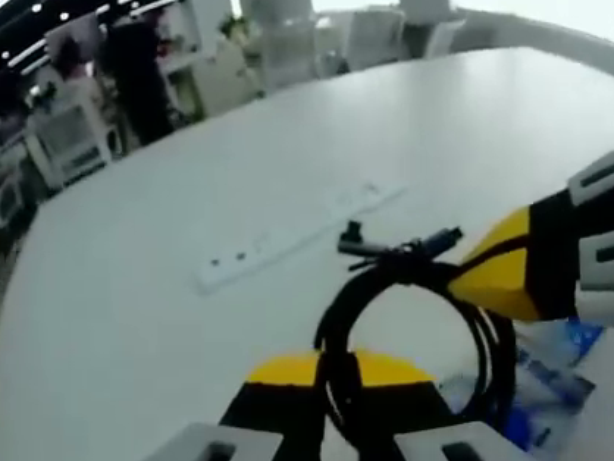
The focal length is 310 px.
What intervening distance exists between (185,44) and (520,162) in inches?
227.96

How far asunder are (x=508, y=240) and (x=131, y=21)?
260.4 centimetres

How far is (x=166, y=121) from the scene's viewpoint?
2.260 metres

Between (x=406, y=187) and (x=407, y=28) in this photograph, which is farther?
(x=407, y=28)

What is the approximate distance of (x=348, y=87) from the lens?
32.76 inches

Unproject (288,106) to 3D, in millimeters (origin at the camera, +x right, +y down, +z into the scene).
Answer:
(-52, -324, 773)

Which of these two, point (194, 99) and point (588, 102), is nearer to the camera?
point (588, 102)

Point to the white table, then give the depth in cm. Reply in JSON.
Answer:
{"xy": [190, 184], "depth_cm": 55.0}

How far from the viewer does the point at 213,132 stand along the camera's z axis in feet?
2.395

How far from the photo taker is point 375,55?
2.107 meters

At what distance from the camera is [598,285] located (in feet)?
0.215

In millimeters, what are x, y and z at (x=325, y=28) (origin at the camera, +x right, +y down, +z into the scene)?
(119, -1671, 2199)

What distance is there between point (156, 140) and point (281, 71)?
115.9 cm

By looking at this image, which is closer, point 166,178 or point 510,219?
point 510,219

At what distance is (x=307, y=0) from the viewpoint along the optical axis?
3.575 metres

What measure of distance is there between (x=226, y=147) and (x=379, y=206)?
1.272 feet

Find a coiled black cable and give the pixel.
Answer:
(417, 331)

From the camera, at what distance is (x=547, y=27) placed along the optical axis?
132.8 centimetres

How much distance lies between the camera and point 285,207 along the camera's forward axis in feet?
1.435
